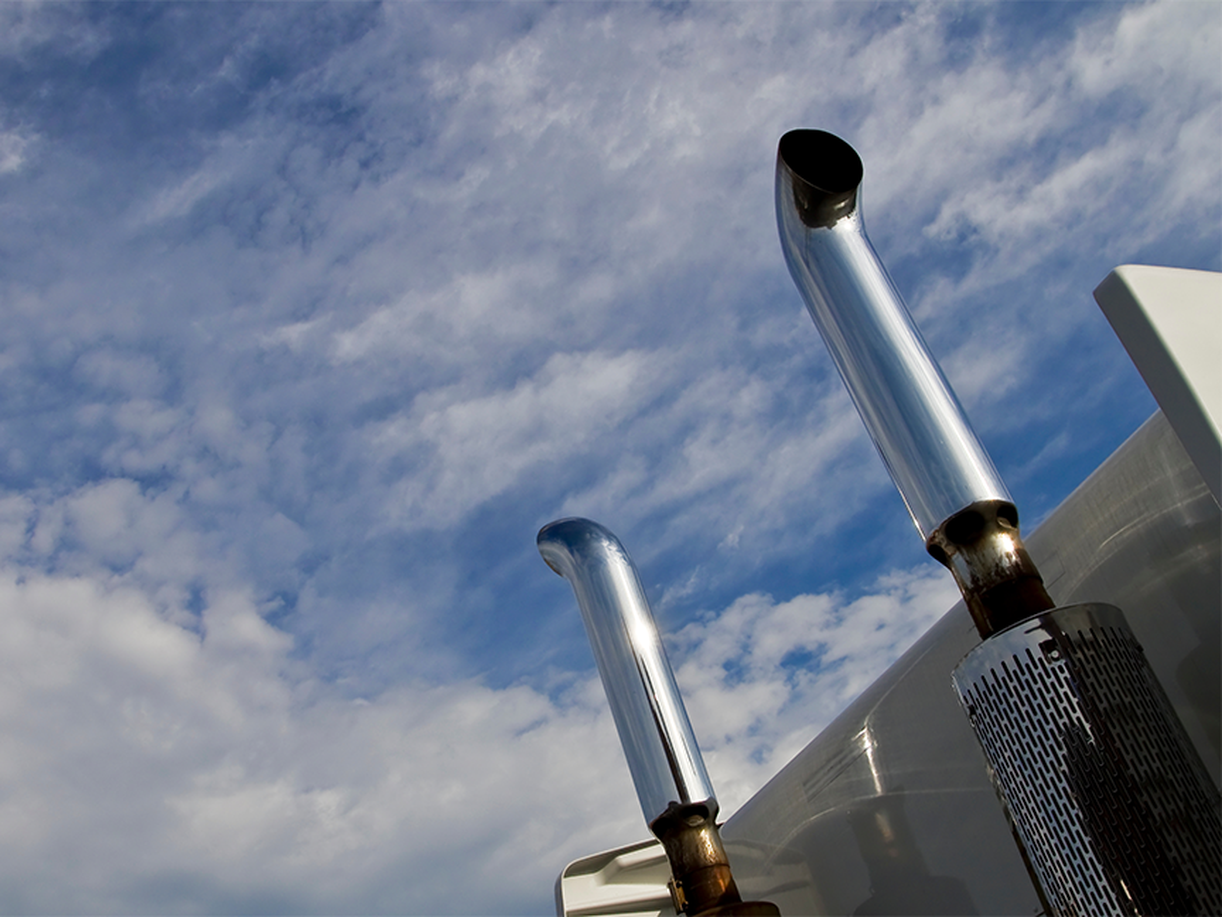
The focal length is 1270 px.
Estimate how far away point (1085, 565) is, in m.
1.832
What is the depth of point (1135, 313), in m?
1.453
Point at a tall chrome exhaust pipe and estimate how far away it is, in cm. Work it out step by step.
Location: (900, 381)
Edge pixels: (781, 139), (1010, 623)
Apparent span = √((1010 − 781)² + (623 − 139)²) = 535 px
Actual span ≈ 72.0 cm
Depth = focal length × actual span ÷ apparent span = 1270 × 72.0 ÷ 535 = 170.9 cm
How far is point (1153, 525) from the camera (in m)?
1.719
